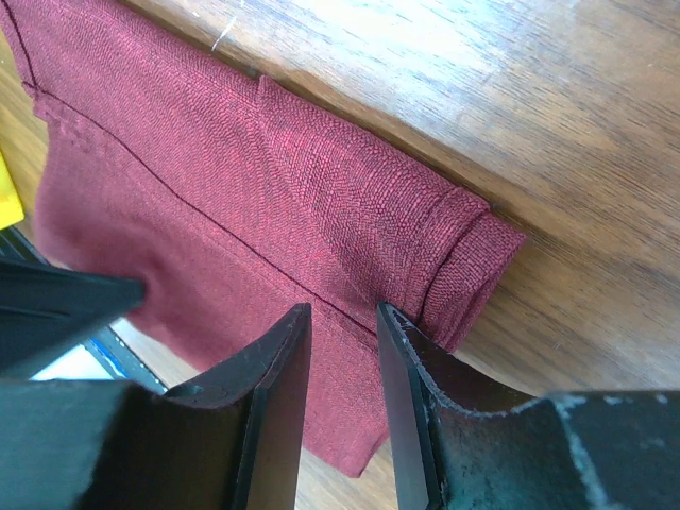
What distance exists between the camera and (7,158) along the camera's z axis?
35.5 centimetres

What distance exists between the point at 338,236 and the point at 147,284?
154 mm

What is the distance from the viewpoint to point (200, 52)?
14.6cm

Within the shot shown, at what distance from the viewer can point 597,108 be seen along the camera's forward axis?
3.42 inches

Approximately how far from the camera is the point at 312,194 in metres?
0.14

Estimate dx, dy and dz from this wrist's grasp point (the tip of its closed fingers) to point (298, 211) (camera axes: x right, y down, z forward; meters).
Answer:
(-0.017, -0.036, 0.001)

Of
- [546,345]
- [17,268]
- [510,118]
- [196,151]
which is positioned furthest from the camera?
[17,268]

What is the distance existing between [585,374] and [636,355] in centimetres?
1.6

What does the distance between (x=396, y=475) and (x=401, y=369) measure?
32mm

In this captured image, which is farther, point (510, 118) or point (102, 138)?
point (102, 138)

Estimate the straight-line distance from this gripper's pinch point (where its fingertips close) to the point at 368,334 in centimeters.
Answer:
1.7

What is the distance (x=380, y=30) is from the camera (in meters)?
0.11

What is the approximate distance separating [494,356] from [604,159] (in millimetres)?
70

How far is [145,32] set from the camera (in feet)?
0.50

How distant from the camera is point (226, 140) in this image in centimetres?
15.2

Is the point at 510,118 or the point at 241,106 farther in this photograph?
the point at 241,106

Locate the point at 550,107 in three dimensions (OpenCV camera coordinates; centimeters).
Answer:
(4.5, -3.4, 9.2)

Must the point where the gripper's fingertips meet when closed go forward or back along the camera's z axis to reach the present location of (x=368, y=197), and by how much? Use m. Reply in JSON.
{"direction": "back", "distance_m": 0.028}

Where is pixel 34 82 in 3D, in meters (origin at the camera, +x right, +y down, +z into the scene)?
(-0.171, -0.098, 0.226)

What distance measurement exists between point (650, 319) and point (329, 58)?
109 mm

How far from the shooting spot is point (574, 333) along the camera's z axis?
0.376 feet

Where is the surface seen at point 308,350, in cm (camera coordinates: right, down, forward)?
(-1.3, 2.9, 13.9)

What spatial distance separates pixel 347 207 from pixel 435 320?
0.144 feet

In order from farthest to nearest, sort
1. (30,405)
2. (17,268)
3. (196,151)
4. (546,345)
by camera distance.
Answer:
(17,268), (196,151), (546,345), (30,405)

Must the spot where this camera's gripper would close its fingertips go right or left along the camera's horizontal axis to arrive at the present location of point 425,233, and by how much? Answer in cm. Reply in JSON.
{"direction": "right", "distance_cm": 2.2}

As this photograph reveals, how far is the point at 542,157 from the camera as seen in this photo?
98mm

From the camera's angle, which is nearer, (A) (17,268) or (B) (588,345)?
(B) (588,345)
